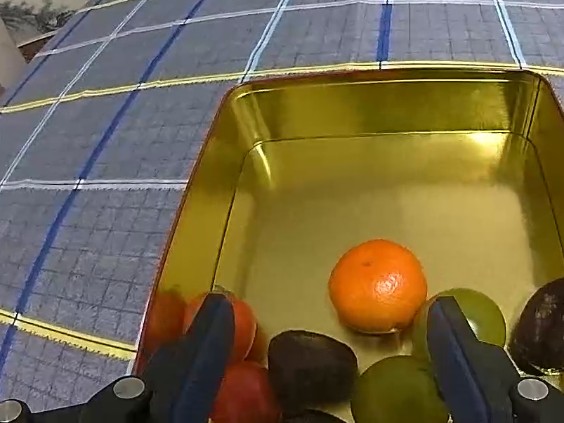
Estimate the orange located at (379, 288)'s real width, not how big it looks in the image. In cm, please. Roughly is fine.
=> That'd be about 4 centimetres.
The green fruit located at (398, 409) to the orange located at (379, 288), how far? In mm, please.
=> roughly 48 millimetres
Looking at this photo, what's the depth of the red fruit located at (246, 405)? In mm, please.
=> Its depth is about 146 millimetres.
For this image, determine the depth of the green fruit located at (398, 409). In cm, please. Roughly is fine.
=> About 13 centimetres.
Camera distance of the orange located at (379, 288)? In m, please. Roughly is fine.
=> 0.16 metres from the camera.
